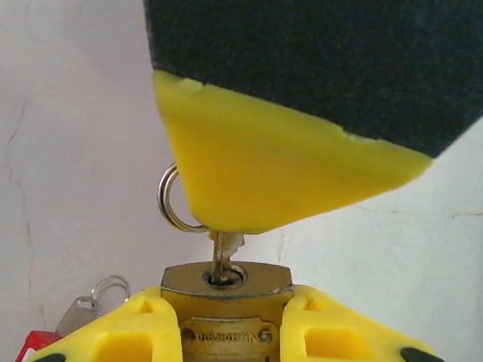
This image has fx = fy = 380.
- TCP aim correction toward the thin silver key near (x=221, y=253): Left by 0.1 inches / up by 0.6 inches.
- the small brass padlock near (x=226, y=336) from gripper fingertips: 0.5 inches.
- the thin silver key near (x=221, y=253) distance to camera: 3.5 inches.
